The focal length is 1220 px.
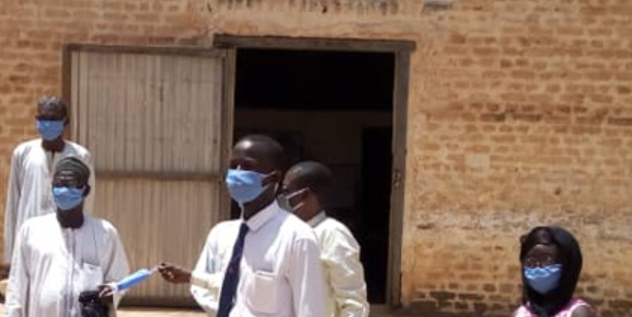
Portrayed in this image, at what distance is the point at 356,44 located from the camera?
935 centimetres

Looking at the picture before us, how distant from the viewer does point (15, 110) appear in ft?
30.2

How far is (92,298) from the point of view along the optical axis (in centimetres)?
510

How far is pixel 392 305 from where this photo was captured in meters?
9.41

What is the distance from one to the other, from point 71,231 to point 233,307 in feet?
5.16

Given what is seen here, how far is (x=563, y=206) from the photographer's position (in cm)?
935

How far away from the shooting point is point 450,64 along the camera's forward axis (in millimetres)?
9350

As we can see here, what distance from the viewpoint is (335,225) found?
16.2ft

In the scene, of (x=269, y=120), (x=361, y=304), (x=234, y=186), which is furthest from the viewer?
(x=269, y=120)

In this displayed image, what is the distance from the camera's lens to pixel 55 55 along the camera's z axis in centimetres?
924

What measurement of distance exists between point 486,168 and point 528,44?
982 millimetres

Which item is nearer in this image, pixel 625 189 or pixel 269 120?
pixel 625 189

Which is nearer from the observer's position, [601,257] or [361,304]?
[361,304]

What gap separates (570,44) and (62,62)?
3.84m

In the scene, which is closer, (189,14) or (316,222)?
(316,222)

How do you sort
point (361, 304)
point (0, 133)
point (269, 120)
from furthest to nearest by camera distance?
point (269, 120)
point (0, 133)
point (361, 304)

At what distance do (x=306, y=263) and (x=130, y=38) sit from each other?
571cm

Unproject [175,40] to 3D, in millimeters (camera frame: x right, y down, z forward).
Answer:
(-1068, -898, 9317)

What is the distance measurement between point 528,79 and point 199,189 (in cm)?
262

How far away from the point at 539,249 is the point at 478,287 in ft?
17.5

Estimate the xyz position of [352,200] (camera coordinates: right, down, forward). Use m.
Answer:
(0.44, 0.51, 14.95)

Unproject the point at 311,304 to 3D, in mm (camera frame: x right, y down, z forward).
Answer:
(-15, 461, 3855)

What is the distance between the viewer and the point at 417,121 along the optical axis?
368 inches
